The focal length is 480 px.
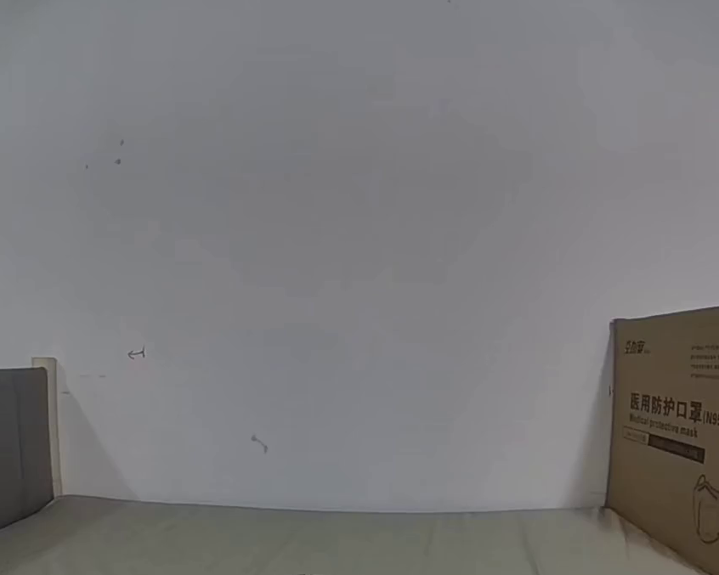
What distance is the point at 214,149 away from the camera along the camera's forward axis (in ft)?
4.072

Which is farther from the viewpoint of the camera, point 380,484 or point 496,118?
point 496,118

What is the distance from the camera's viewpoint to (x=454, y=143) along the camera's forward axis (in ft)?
4.094

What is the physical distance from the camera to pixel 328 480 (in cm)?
111.6

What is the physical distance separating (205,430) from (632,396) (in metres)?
1.077

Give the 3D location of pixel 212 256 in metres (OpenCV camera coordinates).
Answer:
(-0.371, -0.087, 1.198)

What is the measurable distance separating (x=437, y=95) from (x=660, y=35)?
881 mm

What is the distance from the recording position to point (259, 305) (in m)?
1.180

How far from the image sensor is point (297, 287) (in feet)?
3.897

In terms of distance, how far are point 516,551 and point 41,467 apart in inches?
45.14

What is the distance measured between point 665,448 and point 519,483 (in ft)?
1.264

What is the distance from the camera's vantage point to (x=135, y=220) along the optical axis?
1.211m

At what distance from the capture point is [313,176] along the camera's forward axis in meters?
1.230

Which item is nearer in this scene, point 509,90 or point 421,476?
point 421,476

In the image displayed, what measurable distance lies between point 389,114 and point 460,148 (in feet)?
0.673

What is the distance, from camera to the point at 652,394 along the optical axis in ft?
3.196

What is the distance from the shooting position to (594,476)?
44.30 inches

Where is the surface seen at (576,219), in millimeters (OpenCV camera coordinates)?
(580, -197, 1222)

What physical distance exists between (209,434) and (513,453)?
77.4 centimetres

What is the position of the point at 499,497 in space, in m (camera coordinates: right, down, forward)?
(0.366, 0.518, 1.115)

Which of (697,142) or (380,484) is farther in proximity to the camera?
(697,142)
